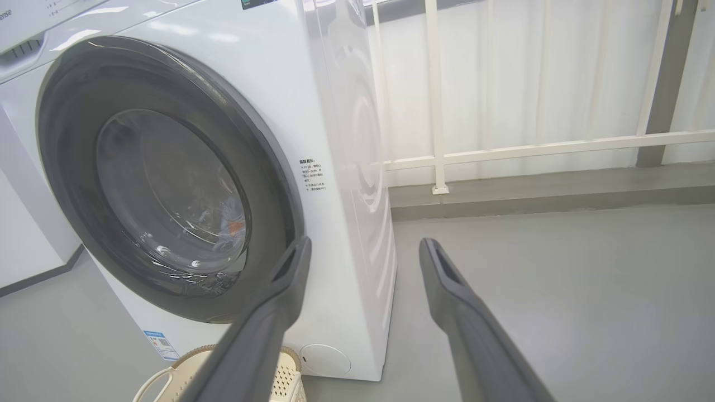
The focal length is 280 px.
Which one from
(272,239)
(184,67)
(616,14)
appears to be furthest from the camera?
(616,14)

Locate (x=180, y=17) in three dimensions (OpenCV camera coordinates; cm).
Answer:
(-21.3, -25.1, 32.5)

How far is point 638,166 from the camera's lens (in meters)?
1.178

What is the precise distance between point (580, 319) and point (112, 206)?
1.051 meters

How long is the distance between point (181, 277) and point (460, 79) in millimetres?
1254

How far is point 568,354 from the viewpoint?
1.884 ft

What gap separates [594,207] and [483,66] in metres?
0.730

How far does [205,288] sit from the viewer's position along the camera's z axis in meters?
0.520

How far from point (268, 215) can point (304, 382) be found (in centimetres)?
44.9

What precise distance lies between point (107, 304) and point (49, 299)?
43.3 cm

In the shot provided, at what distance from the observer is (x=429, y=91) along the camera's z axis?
1212mm

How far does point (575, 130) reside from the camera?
1133 mm

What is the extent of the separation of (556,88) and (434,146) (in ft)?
1.725

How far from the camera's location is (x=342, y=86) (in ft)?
1.399

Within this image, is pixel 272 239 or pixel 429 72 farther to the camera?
pixel 429 72

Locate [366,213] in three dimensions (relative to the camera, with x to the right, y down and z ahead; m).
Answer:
(0.022, -0.018, 0.537)

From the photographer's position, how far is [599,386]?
0.504 metres

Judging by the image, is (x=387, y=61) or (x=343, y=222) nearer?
(x=343, y=222)

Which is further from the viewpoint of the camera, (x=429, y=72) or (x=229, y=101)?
(x=429, y=72)

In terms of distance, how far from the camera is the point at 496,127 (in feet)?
3.986

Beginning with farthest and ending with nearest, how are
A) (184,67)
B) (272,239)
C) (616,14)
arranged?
(616,14) → (272,239) → (184,67)

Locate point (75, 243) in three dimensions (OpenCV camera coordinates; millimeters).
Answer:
(-1691, 126, 1609)

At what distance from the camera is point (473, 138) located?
4.129 feet
